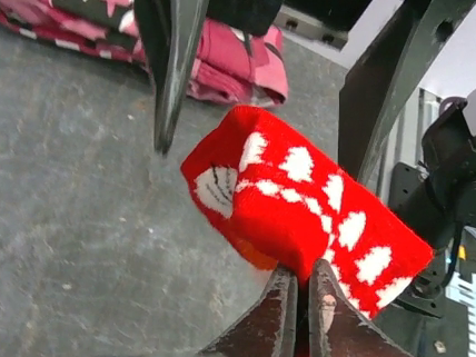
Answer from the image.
longest extent of the red sock (mm) = 82
the red sock distance from viewpoint (mm) = 135
